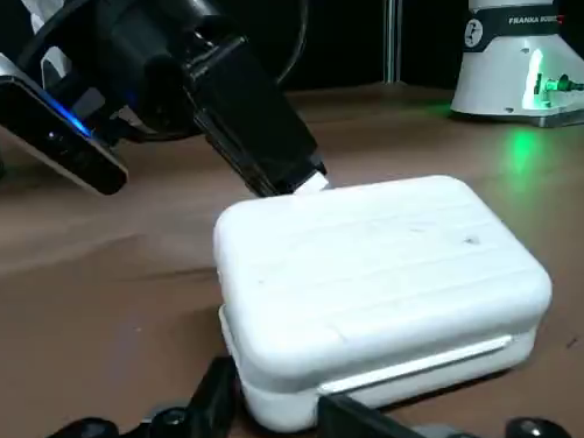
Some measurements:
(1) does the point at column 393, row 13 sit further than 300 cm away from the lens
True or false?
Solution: false
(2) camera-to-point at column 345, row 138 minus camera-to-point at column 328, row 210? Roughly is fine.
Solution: I'd say 42 cm.
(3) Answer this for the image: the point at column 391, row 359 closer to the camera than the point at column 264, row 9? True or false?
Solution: true
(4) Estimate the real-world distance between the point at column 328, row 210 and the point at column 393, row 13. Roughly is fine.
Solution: roughly 125 cm
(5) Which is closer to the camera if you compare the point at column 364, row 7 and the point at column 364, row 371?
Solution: The point at column 364, row 371 sits closer.
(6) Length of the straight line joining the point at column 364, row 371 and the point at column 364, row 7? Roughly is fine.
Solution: Looks like 129 cm.
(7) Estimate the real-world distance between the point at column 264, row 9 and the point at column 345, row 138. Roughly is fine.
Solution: Best guess: 69 cm.
